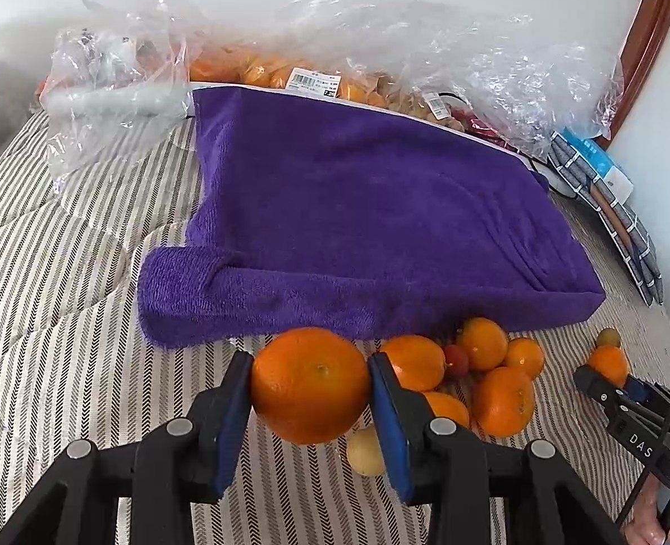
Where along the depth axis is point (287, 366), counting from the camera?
around 10.1 cm
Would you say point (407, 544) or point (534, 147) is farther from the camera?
point (534, 147)
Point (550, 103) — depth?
around 33.7 cm
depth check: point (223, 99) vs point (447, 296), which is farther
point (223, 99)
